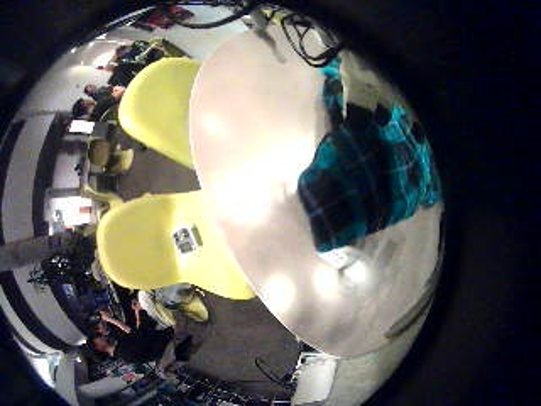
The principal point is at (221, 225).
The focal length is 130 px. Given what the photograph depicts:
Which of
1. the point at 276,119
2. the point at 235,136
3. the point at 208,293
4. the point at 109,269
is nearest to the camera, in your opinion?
the point at 276,119

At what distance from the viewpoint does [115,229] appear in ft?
1.495

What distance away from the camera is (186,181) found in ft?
4.193

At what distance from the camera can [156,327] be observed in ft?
2.758

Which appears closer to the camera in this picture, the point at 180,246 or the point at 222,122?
the point at 222,122

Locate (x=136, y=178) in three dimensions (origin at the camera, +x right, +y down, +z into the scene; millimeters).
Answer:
(-1444, -804, 1852)

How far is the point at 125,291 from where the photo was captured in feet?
4.032

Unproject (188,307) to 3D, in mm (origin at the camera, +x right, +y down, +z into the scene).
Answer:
(-356, 925, 1250)

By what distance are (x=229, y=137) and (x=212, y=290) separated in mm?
628

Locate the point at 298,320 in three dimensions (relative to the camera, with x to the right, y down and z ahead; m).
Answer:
(0.103, 0.126, 0.123)

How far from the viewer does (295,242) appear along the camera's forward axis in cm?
12.3

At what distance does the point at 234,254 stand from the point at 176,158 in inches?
12.61

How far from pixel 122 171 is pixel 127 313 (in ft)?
7.736

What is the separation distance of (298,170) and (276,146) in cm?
3.7

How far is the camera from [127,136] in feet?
6.268

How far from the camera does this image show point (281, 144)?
117 mm

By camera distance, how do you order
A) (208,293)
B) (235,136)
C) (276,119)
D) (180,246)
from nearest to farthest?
(276,119)
(235,136)
(180,246)
(208,293)

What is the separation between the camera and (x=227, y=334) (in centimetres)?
121.1

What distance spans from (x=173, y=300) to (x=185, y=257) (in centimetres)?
60.1

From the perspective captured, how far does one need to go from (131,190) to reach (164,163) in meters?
1.088

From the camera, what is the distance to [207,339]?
139.3 centimetres

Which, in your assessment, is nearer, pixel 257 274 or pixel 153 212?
pixel 257 274

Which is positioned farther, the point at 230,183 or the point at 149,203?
the point at 149,203
